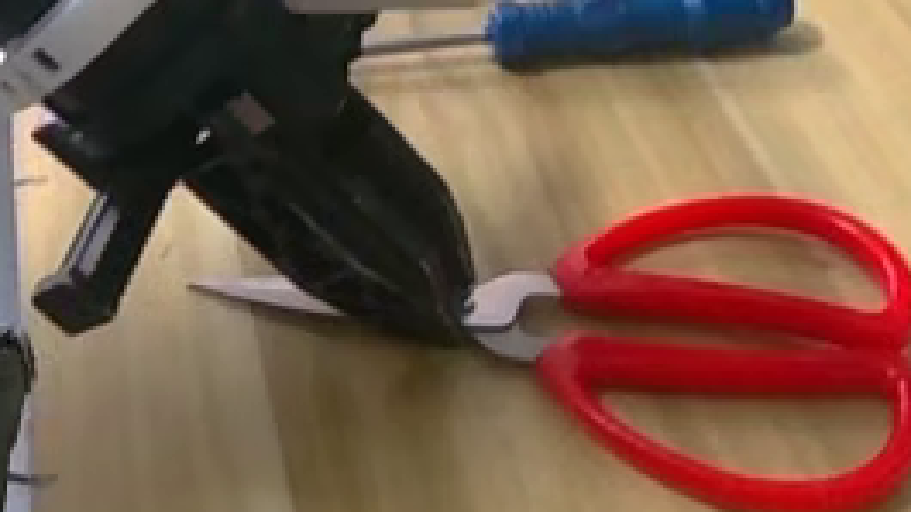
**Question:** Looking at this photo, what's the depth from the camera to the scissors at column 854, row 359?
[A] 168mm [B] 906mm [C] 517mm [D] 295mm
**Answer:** D

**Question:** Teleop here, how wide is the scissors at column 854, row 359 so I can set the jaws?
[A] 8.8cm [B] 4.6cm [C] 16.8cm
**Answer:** A

